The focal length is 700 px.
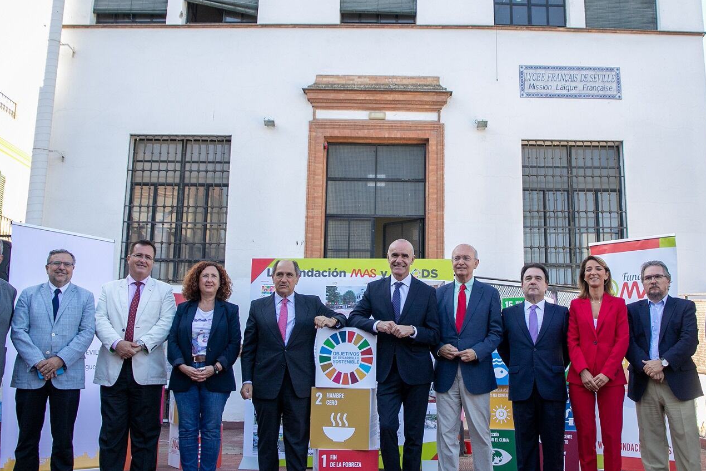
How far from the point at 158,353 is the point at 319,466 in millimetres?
1668

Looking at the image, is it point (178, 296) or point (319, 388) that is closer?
point (319, 388)

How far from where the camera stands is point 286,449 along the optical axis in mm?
5771

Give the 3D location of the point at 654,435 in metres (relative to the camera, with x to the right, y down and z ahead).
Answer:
(2.47, 1.64, 5.58)

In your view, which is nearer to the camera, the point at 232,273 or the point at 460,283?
the point at 460,283

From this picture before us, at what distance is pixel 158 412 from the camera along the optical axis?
19.7 feet

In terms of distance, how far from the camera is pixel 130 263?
6.18m

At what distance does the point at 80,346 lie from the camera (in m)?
6.00

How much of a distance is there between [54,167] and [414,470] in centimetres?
967

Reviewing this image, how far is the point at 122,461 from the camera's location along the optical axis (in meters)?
5.98

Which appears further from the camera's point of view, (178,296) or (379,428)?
(178,296)

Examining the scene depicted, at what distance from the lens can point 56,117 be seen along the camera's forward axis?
42.3 ft

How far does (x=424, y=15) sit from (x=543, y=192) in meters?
3.86

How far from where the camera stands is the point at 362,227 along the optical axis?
12246mm

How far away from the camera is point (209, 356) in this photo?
19.4ft

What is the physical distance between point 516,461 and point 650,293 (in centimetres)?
239

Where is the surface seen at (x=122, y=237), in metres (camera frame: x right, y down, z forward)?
(-3.96, 0.03, 12.40)

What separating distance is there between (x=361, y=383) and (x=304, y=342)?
583 mm

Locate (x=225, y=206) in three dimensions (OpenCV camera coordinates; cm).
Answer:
(-221, -51, 1246)

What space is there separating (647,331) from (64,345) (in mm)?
4864

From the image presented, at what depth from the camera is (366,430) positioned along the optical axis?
18.5ft
